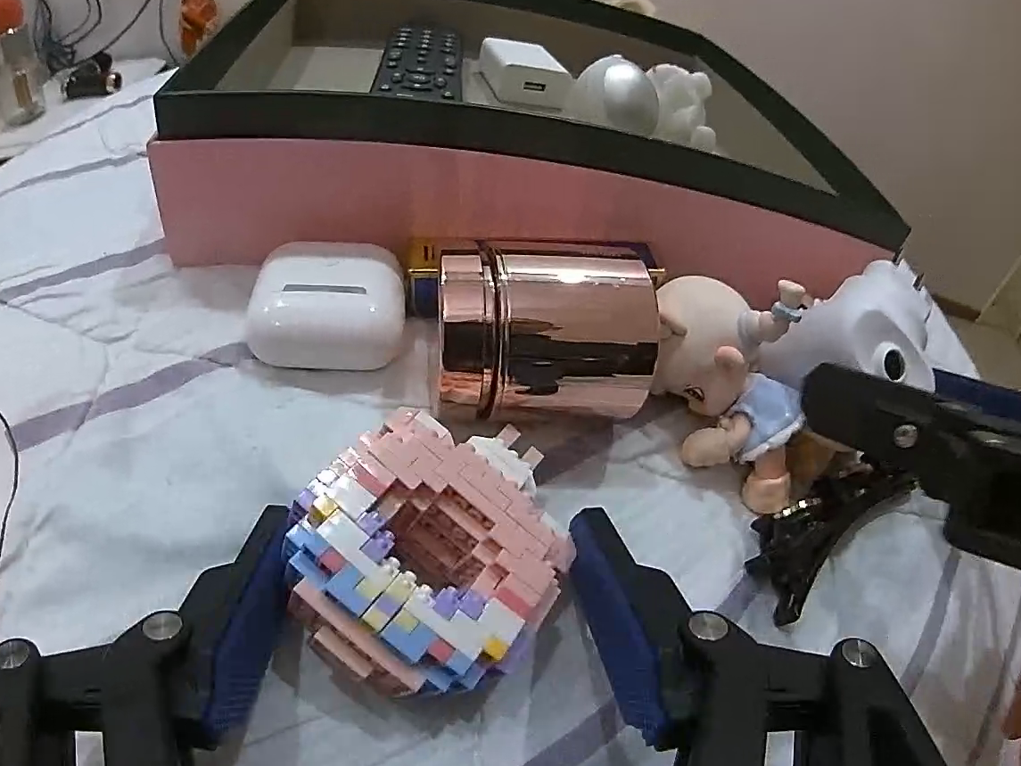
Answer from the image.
Taking the top-left corner as the origin, which would have the minimum y pixel coordinate, the knobbly pastel brick-built donut or the matte vinyl doll?
The matte vinyl doll

Once the image is turned upside down by a half-turn rotation, is the knobbly pastel brick-built donut on the right or left of the matte vinyl doll?
Right

If the matte vinyl doll must end up exactly halfway across the photo, which way does it travel, right or left?
Left

Scanning sideways across the image, starting from which edge, left or right, would the smooth white earbud case at (325, 317) turn up later?
Right

If something struck the smooth white earbud case at (325, 317) on its left as seen in the photo, would the smooth white earbud case at (325, 317) move toward the middle or the edge of the frame?
The middle

